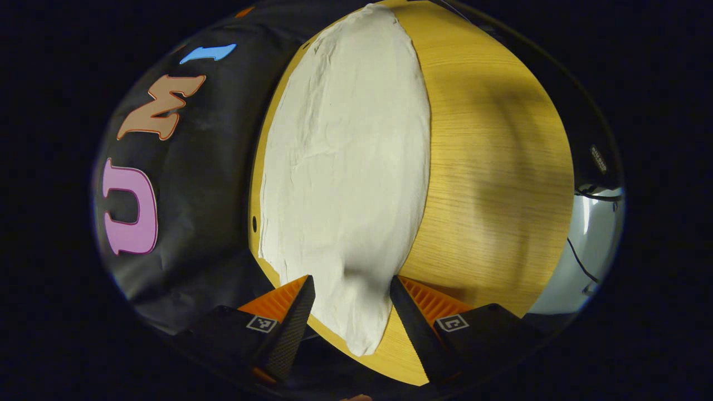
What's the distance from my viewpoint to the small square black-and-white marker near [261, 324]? Approximately 2.2 inches.
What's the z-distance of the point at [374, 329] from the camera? Approximately 5.4 inches.
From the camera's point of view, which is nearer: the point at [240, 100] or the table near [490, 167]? The table near [490, 167].
